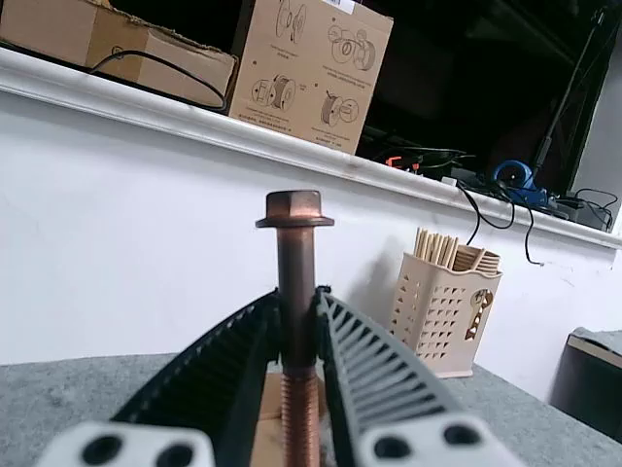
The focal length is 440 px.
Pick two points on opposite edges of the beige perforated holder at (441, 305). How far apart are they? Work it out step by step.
True size ≈ 14.4 cm
Edges: (394, 305), (483, 328)
Apparent size = √((483 - 394)² + (328 - 305)²) = 92 px
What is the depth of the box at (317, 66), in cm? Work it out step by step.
True size ≈ 20.8 cm
Edges: (234, 43), (374, 83)
Apparent size = √((374 - 234)² + (83 - 43)²) = 146 px
Depth = focal length · true size / apparent size = 440 · 20.8 / 146 = 62.7 cm
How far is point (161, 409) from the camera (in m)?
0.080
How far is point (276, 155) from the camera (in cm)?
52.4
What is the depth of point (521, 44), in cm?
104.2
